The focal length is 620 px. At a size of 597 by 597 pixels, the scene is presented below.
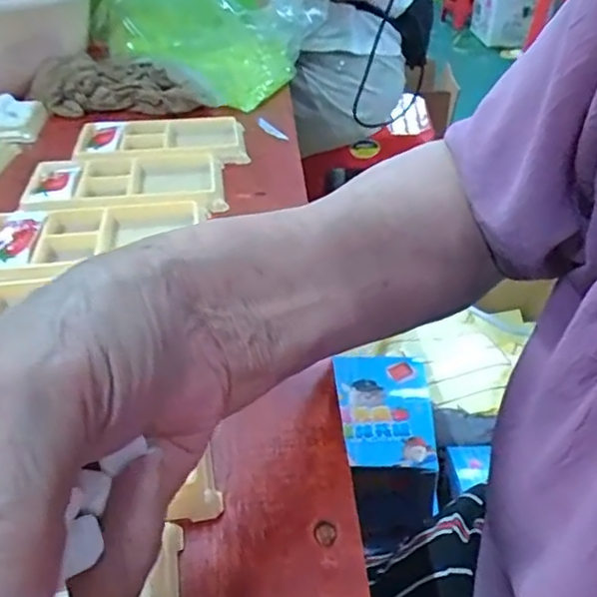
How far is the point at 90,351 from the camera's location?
0.13 m

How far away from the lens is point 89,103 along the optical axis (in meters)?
0.57

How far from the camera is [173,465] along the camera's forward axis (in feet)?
0.57

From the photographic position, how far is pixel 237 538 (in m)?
0.21

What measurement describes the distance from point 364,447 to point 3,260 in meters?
0.39

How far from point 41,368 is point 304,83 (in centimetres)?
91.3

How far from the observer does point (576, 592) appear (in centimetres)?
17.9

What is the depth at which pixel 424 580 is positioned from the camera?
0.32 m

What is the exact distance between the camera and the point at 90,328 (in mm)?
138

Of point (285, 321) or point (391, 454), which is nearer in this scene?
point (285, 321)

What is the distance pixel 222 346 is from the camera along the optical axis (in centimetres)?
18.6

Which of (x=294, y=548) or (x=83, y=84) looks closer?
(x=294, y=548)

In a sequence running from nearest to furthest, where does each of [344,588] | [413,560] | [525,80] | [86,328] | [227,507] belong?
1. [86,328]
2. [344,588]
3. [227,507]
4. [525,80]
5. [413,560]

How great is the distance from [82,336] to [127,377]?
0.01 m

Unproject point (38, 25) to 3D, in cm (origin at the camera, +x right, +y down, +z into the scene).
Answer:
(-22.7, -23.9, 53.8)

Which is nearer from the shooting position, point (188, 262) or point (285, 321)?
point (188, 262)

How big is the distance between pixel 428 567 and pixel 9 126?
46.9 centimetres

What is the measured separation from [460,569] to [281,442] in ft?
0.40

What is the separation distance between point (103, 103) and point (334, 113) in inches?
21.04

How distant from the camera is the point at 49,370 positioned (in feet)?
0.41

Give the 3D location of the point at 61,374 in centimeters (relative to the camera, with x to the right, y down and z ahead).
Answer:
(-4.9, 1.6, 12.6)

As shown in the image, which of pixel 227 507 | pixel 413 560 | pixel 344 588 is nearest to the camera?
pixel 344 588

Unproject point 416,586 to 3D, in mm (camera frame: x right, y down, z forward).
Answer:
(61, 148, 317)
